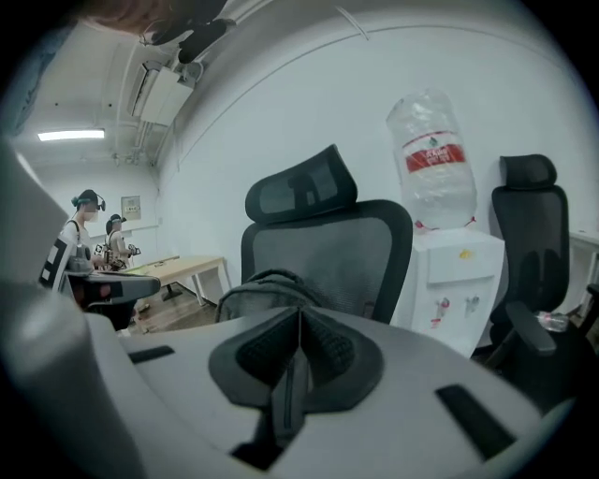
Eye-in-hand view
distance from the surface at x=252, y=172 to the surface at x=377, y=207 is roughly 721 millimeters
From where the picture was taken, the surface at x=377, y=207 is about 230 millimeters away.
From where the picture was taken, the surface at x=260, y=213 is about 394 millimeters away.
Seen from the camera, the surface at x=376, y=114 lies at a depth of 406 millimeters.
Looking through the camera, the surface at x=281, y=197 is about 354 millimeters away.
